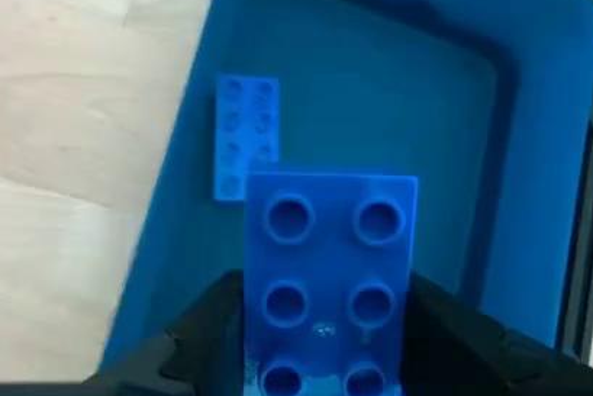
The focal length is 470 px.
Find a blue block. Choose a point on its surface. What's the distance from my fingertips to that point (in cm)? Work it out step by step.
Where the fingertips would meet: pixel (313, 288), depth ~ 10.9 cm
Blue block: pixel (248, 95), depth ~ 22.6 cm
Ahead = object depth - fingertip depth = 22.6 - 10.9 = 11.7 cm
Right of the fingertips ~ -2.0 cm
Down from the fingertips ~ -7.2 cm
Total distance = sqrt(ahead**2 + right**2 + down**2) = sqrt(11.7**2 + (-2.0)**2 + (-7.2)**2) = 13.9 cm
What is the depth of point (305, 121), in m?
0.249
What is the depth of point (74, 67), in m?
0.231
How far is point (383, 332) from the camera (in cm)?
9.1
